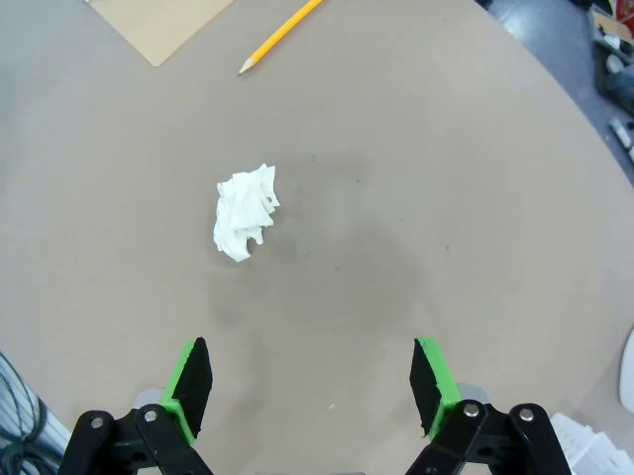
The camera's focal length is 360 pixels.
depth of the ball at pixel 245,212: 246 mm.
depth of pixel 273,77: 264 mm.
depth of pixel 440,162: 271 mm.
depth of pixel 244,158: 268 mm.
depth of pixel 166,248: 271 mm.
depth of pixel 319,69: 264 mm.
